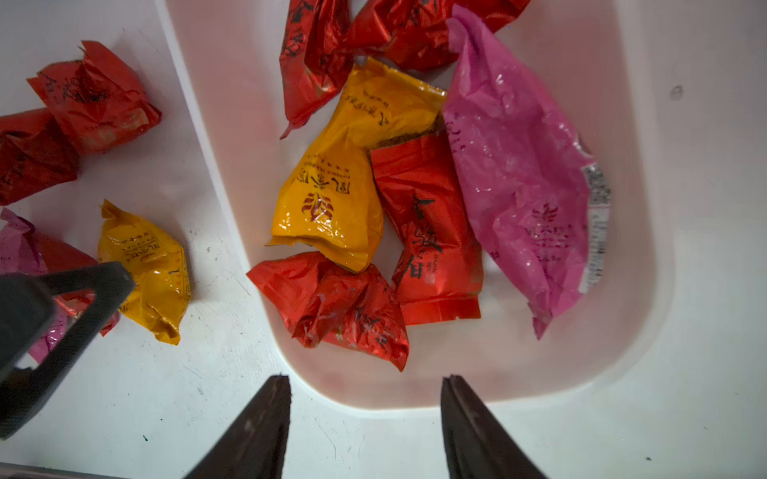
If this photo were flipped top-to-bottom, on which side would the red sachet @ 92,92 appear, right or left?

Left.

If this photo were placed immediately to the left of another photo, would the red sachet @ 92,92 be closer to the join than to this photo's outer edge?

No.

